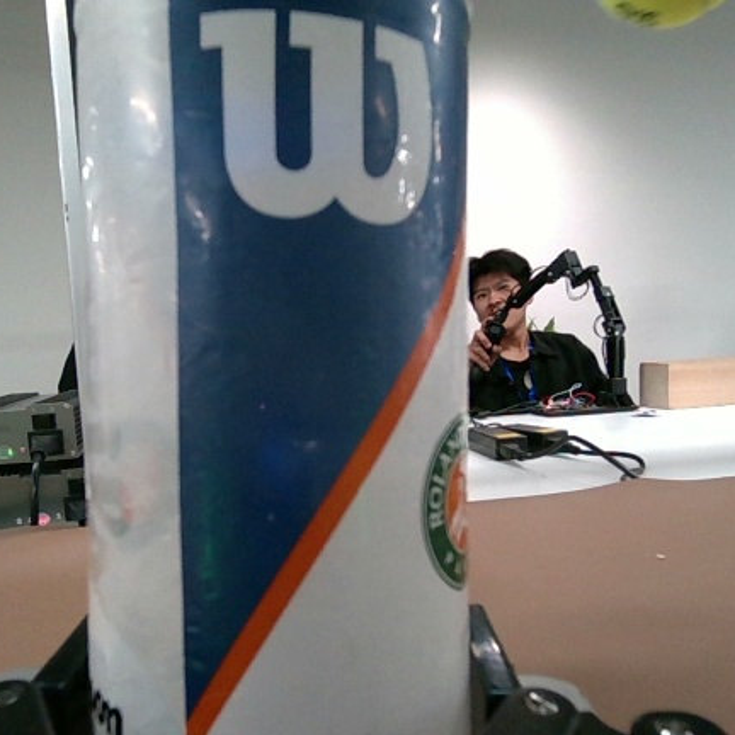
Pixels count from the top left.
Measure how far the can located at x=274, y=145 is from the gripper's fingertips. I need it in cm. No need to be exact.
12
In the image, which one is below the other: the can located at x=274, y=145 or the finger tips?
the finger tips
